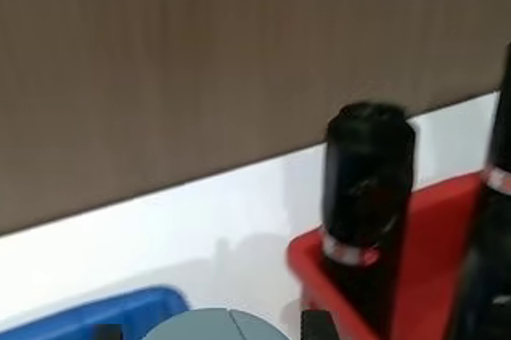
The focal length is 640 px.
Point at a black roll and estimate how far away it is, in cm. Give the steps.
Position in the image: (372, 140)
Edges: (323, 218), (406, 223)
Span in the image = √((406 - 323)² + (223 - 218)²) = 83 px
Real span ≈ 3.9 cm
Depth = focal length · real span / span in the image = 640 · 3.9 / 83 = 30.1 cm
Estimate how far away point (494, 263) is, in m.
0.207
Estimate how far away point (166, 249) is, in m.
0.457
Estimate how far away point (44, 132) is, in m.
0.451
